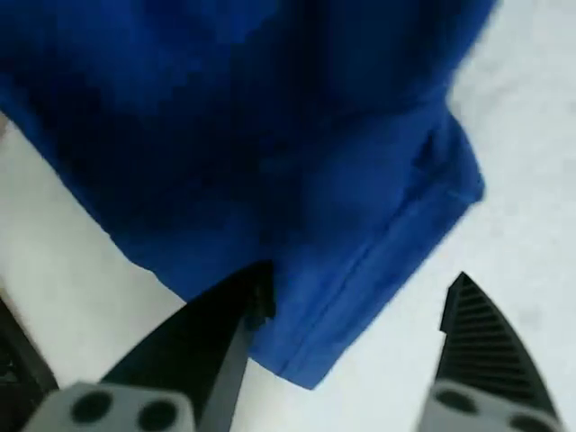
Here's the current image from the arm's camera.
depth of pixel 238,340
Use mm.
103
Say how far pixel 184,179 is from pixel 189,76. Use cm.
3.4
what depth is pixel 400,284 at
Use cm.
14.8
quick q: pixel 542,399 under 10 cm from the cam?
Yes
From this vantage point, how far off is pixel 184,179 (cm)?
14.0
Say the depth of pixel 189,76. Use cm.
12.8
